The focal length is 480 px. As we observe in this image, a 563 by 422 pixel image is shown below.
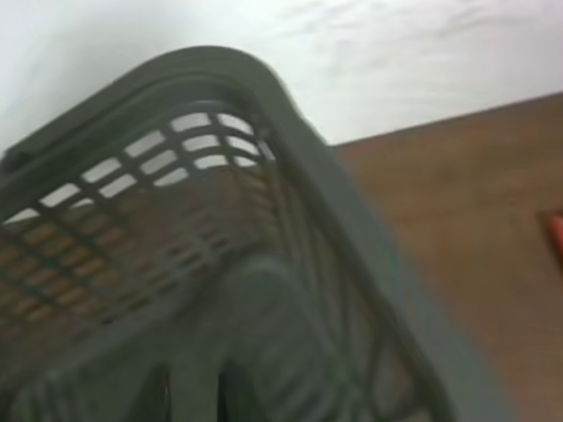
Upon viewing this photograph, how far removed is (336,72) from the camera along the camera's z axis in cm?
46.7

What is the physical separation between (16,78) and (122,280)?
21.2 cm

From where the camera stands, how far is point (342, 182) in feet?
0.757

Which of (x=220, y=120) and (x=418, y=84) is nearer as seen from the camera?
(x=220, y=120)

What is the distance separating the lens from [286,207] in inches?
13.27

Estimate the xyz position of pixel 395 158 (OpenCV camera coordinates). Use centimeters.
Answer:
(12.1, -5.7, 55.1)

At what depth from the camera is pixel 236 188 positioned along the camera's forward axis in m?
0.401

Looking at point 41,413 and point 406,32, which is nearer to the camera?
point 406,32

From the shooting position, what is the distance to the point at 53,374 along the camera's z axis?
48.5 centimetres

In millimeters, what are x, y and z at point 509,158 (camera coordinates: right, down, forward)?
(227, -53, 524)

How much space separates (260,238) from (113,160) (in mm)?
191

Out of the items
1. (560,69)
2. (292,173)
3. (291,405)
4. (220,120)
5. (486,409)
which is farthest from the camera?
(560,69)

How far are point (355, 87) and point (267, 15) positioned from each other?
0.441 ft

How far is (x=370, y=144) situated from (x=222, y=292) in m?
0.239

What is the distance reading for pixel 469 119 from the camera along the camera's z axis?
0.553 m

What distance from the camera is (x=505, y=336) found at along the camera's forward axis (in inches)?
17.82

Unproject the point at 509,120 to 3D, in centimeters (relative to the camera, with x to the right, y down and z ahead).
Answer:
(23.5, -9.5, 54.3)

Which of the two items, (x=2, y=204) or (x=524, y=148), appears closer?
(x=2, y=204)

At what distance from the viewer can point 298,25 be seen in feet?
1.339

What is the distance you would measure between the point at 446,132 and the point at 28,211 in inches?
17.16

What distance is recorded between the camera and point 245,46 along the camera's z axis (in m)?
0.418

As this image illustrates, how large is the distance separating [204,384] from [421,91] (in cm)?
36.5

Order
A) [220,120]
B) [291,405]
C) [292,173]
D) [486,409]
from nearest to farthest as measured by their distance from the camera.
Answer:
[486,409]
[292,173]
[220,120]
[291,405]
